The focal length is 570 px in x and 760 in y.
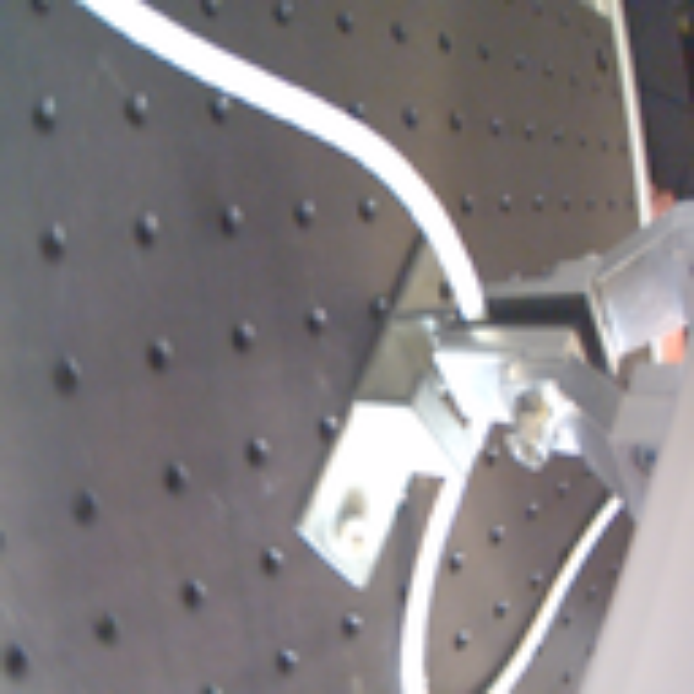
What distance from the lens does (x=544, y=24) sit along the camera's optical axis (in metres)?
0.253

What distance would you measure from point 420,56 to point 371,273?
0.069 meters

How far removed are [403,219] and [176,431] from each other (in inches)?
3.72

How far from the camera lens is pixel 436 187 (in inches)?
7.97

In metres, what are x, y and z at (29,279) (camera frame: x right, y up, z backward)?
(-0.074, 0.012, -0.122)

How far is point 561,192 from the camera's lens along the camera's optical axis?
0.252m

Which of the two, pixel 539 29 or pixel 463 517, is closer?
pixel 463 517

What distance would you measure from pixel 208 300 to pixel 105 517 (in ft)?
0.167

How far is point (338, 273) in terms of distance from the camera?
17.6 cm

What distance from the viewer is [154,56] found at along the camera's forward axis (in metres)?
0.142

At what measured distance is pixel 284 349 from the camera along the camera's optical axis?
0.164 m

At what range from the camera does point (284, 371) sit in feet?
0.536

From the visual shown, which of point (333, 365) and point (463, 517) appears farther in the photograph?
point (463, 517)

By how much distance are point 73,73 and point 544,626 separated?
239 mm

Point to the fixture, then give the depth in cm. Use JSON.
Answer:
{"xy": [382, 463], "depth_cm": 18.0}

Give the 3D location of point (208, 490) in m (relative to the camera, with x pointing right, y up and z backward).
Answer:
(-0.036, -0.029, -0.148)

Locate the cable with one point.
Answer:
[355, 149]

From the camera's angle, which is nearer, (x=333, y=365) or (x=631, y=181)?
(x=333, y=365)

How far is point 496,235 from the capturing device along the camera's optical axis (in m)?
0.222
